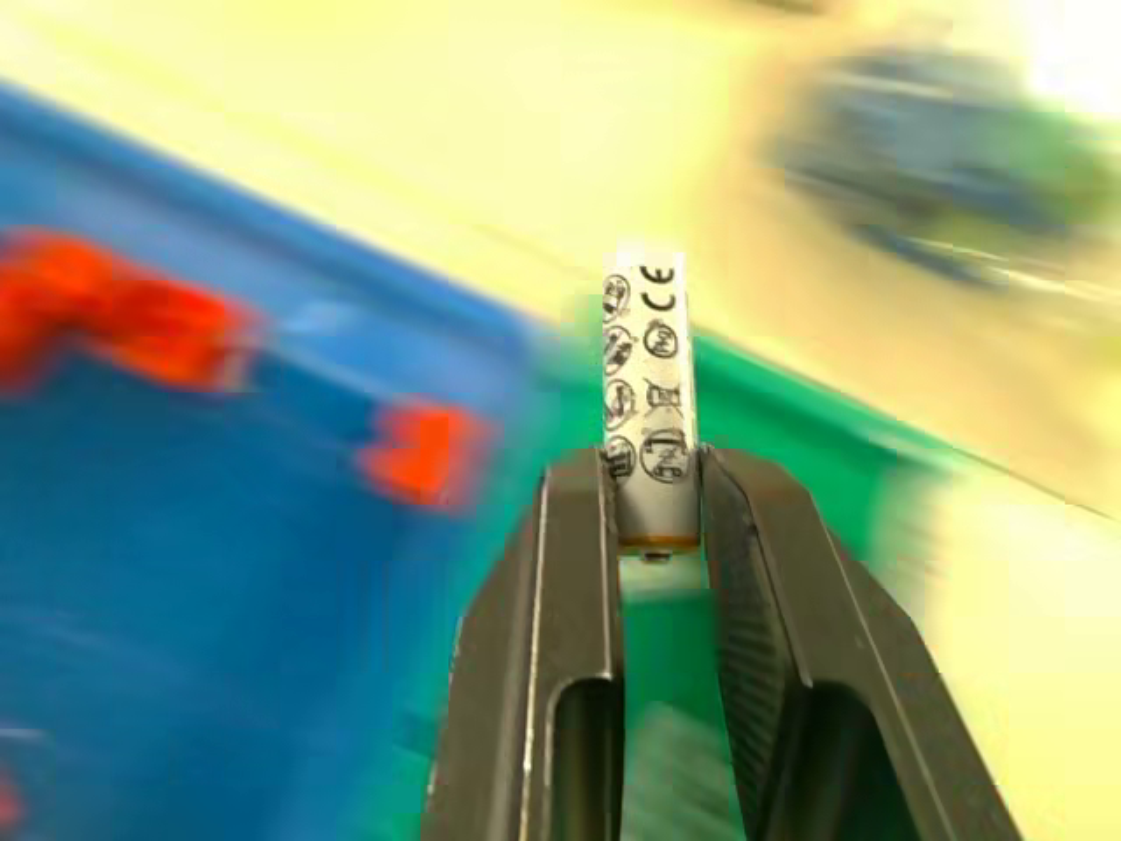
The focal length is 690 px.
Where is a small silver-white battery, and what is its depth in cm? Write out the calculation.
Position in the image: (647, 395)
Edges: (602, 396), (693, 395)
Apparent size = sqrt((693 - 602)^2 + (396 - 395)^2) = 91 px
Actual size: about 1.3 cm
Distance from the camera = focal length * actual size / apparent size = 690 * 1.3 / 91 = 9.9 cm
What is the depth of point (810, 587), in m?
0.06
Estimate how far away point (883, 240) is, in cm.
31.8
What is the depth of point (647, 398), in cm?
10.0
